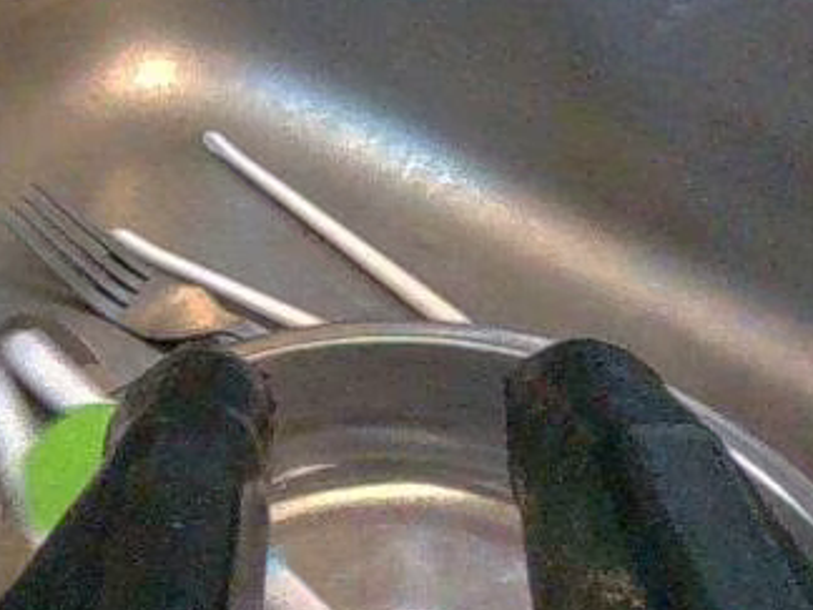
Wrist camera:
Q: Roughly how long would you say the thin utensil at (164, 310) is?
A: 6.4cm.
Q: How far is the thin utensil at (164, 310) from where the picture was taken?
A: 27.5cm.
